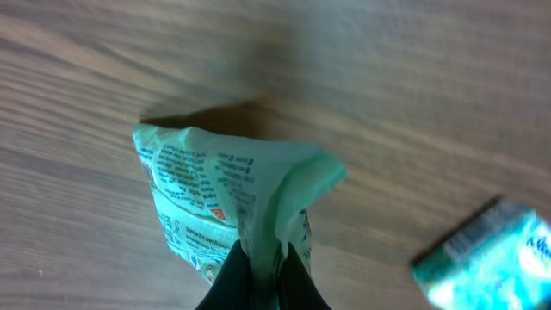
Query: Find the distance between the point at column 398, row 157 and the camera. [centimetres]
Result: About 16.1 centimetres from the camera.
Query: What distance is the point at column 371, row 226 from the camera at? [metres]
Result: 0.178 metres, roughly.
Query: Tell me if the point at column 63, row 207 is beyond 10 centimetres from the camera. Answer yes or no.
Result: yes
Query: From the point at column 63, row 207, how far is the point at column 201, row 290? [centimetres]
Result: About 10.5 centimetres apart.
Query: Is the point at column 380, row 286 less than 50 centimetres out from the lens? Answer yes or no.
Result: yes
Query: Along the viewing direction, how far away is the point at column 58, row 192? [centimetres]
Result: Looks like 16.9 centimetres.
